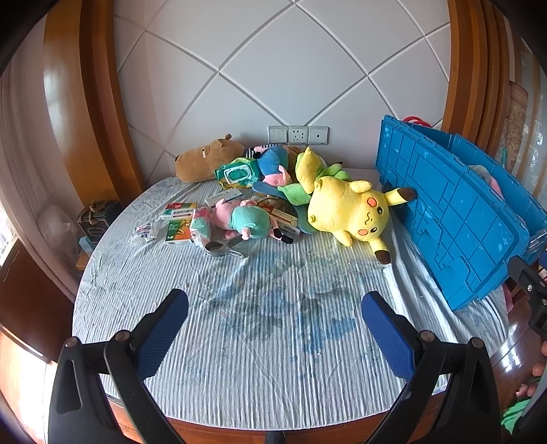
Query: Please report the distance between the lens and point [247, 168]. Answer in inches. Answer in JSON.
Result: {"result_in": 27.4}
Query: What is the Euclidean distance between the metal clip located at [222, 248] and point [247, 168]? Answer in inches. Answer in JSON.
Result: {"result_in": 12.2}
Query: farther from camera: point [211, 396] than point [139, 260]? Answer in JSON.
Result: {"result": false}
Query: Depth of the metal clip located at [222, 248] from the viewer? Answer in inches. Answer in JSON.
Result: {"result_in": 20.9}
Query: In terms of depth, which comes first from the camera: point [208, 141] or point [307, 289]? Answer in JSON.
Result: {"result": "point [307, 289]"}
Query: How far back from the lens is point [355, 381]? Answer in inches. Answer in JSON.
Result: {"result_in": 11.7}
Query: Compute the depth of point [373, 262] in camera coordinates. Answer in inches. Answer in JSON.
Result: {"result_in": 19.8}
